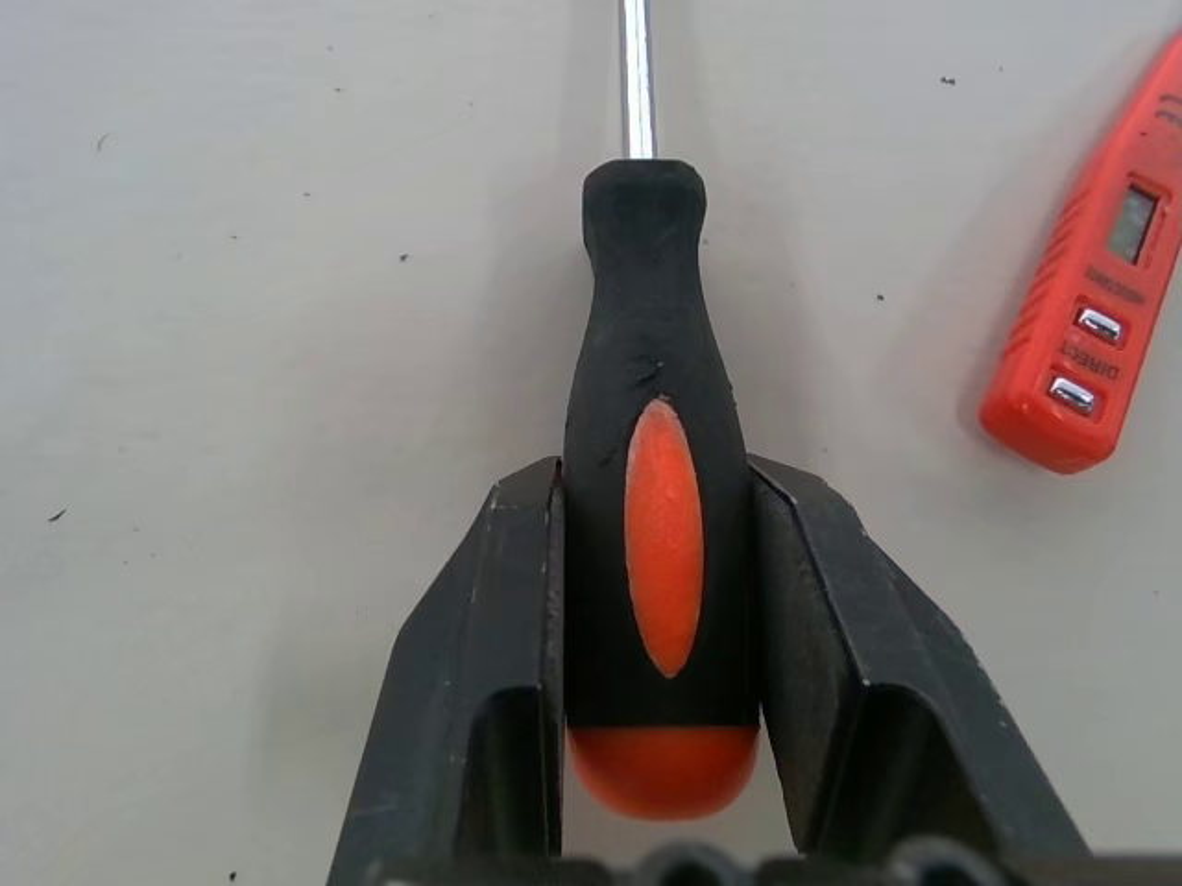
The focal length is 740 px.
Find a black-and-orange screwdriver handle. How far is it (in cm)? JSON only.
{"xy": [662, 711], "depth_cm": 7.5}
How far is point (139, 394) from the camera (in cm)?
10.6
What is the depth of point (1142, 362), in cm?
10.7
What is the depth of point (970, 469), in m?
0.109
